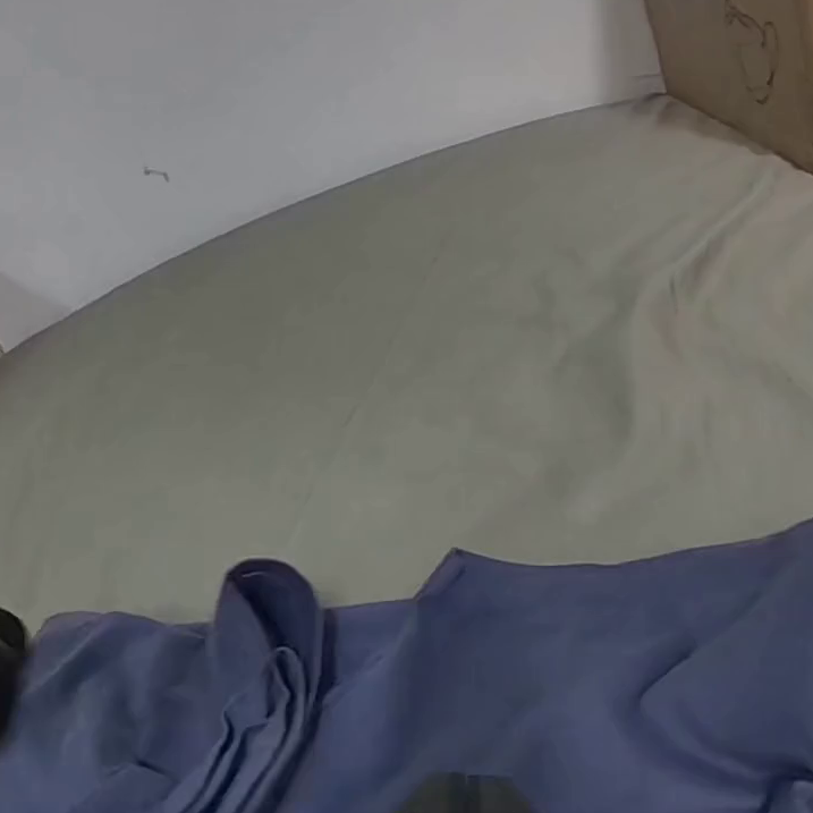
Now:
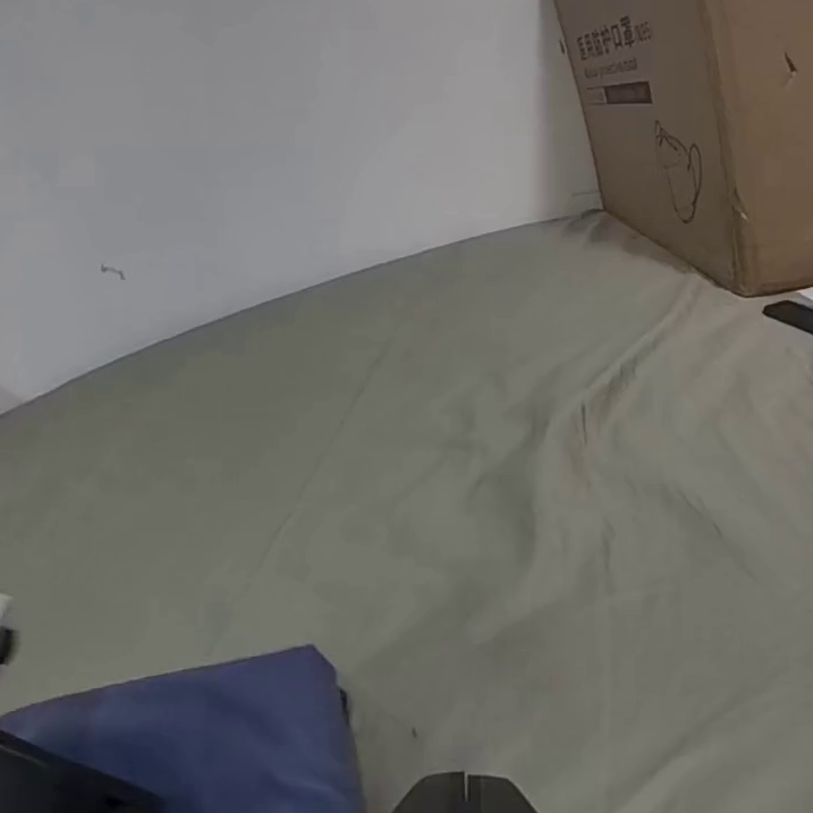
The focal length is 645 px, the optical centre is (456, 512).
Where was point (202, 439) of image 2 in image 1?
[261, 330]
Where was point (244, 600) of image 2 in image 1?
[318, 487]
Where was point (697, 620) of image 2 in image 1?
[810, 503]
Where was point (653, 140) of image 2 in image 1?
[723, 18]
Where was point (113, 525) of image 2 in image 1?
[173, 421]
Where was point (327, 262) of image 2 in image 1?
[379, 152]
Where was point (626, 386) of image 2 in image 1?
[713, 262]
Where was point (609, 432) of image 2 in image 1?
[700, 308]
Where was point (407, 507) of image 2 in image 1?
[488, 386]
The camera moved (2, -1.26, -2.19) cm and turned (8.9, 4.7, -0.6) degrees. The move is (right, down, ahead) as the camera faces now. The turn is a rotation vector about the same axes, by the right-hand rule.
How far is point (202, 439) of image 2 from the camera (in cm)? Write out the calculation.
Match in image 1: (261, 330)
Lens distortion: too large to triangulate
Depth ~ 62.8 cm
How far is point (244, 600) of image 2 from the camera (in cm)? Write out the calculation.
Match in image 1: (318, 487)
Lens distortion: too large to triangulate
Depth ~ 38.5 cm
